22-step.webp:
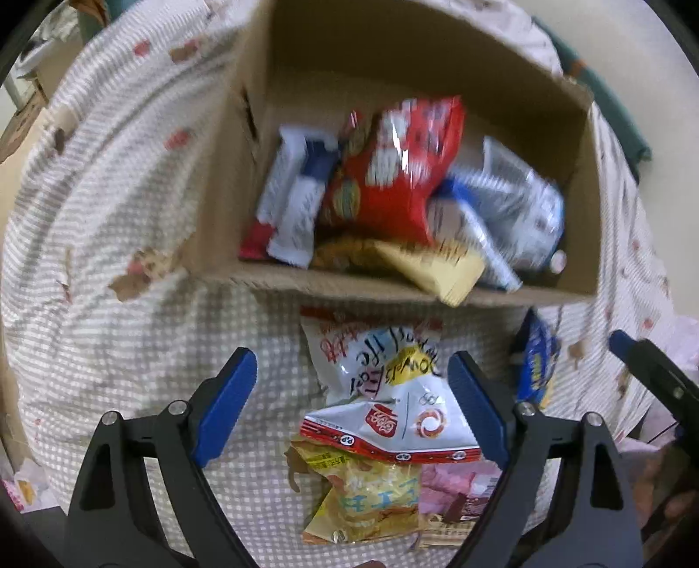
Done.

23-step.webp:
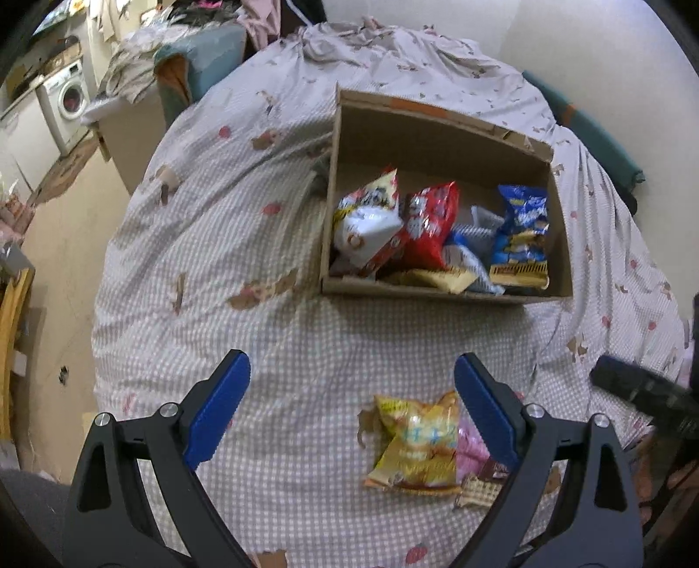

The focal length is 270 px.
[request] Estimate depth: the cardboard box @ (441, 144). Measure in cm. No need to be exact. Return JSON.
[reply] {"answer_cm": 28}
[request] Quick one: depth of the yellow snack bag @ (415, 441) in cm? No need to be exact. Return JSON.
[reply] {"answer_cm": 18}
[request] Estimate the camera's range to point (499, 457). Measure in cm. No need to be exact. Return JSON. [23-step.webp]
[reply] {"answer_cm": 6}
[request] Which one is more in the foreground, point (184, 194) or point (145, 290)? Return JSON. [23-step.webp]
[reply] {"answer": "point (145, 290)"}
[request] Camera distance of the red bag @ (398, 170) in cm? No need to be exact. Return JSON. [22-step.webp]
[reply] {"answer_cm": 13}
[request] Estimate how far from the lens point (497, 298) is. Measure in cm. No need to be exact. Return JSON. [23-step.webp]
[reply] {"answer_cm": 22}
